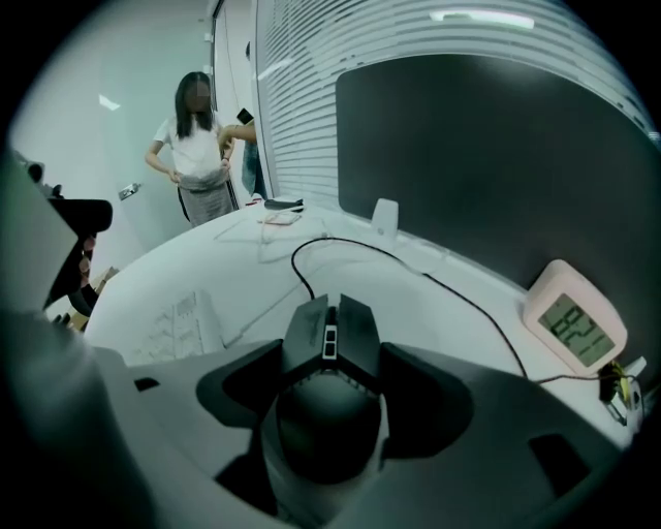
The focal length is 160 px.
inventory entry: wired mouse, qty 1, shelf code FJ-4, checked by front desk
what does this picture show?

a fisheye view of a white desk with a dark wired computer mouse up close at the gripper and a person standing in the background.

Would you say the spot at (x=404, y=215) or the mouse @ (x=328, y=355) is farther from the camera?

The spot at (x=404, y=215).

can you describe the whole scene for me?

a dark computer mouse with a black cable sits right in front of the camera over a white desk, with a pale keyboard off to the left and a small digital display on the right. behind the desk there's a big dark panel and some window blinds. a person with long dark hair in a white top stands at the back left, with part of someone else next to them.

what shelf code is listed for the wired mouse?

shelf code FJ-4

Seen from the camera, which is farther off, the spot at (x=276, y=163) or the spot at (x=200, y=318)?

The spot at (x=276, y=163).

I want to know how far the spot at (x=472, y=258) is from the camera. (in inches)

6in.

